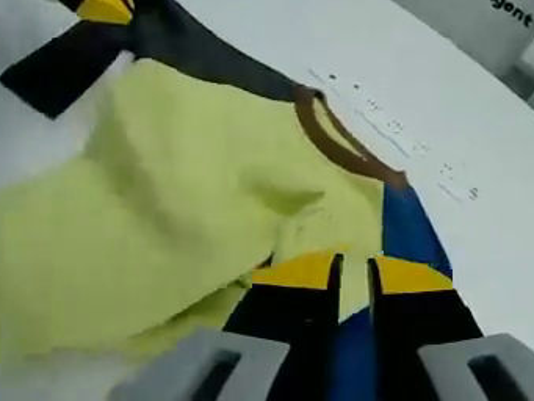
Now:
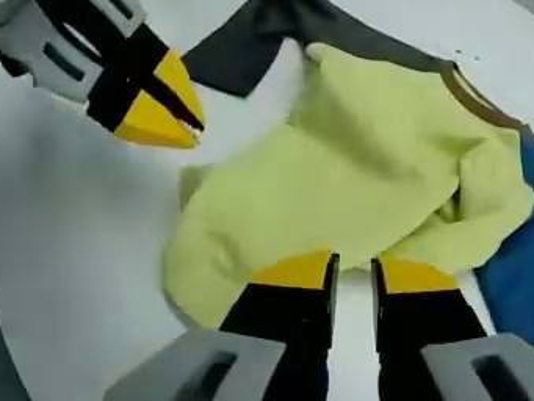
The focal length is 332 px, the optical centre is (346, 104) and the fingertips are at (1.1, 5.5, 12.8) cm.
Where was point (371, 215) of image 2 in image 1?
[142, 284]
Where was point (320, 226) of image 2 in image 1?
[84, 285]
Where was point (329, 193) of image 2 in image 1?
[100, 246]
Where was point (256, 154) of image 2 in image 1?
[38, 187]
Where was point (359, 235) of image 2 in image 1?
[120, 309]
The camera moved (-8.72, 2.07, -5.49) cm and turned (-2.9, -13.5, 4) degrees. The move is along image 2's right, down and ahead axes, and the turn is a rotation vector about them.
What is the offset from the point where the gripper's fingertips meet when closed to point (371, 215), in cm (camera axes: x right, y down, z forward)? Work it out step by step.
Same point in image 1: (142, 284)
Lens distortion: too large to triangulate
Estimated depth ≈ 20.5 cm
Right of the camera ≈ 1.6 cm
Down from the camera ≈ 7.2 cm
Offset = (right, down, depth) - fingertips = (1.6, 7.2, 20.5) - (1.1, 5.5, 12.8) = (0.5, 1.7, 7.7) cm
If I closed now, would that point be between the fingertips? no
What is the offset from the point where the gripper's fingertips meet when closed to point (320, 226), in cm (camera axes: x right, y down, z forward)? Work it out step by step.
Same point in image 1: (84, 285)
Lens distortion: too large to triangulate
Estimated depth ≈ 19.0 cm
Right of the camera ≈ -1.6 cm
Down from the camera ≈ 7.4 cm
Offset = (right, down, depth) - fingertips = (-1.6, 7.4, 19.0) - (1.1, 5.5, 12.8) = (-2.7, 1.9, 6.2) cm
If I closed now, would that point be between the fingertips? no
